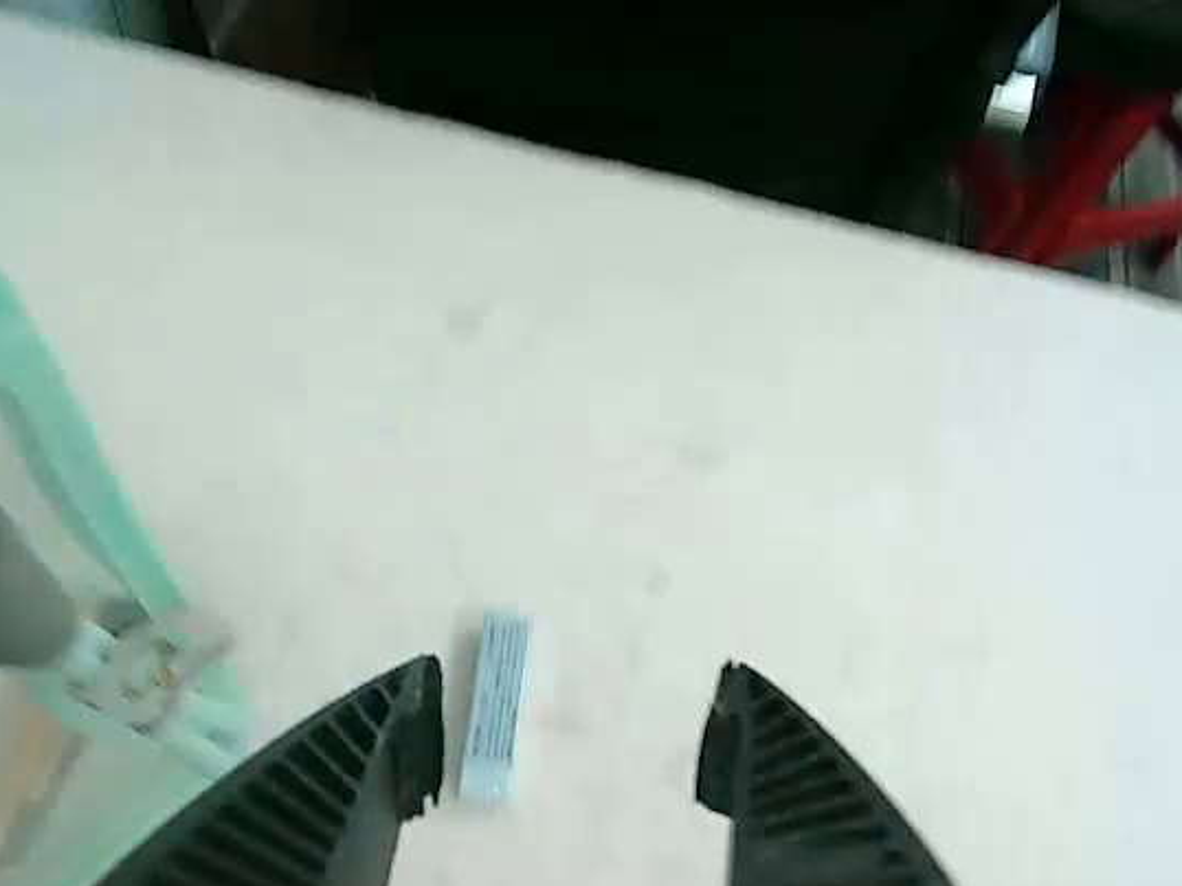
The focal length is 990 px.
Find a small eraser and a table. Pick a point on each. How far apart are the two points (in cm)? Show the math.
Small eraser: pixel (497, 702), depth: about 33.4 cm
Table: pixel (767, 394), depth: about 41.0 cm
Difference in the image plane: about 15.9 cm
Depth difference = 41.0 - 33.4 = 7.6 cm
Straight-line distance = sqrt(difference in the image plane^2 + depth difference^2) = sqrt(15.9^2 + 7.6^2) = 17.6 cm
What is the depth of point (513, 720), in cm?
33.2
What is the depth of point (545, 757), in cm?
33.4
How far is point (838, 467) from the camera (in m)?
0.395
